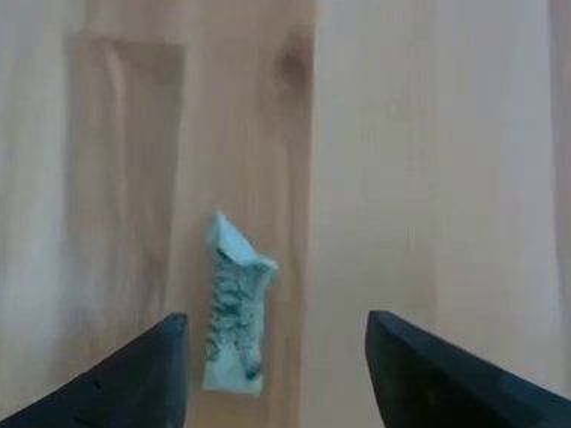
**Question:** gripper to the single crumpled green-and-white packet at (236, 328): go left or go right?
**Answer:** left

**Question:** What's the depth to the single crumpled green-and-white packet at (236, 328) in millimetres?
**Answer:** 137

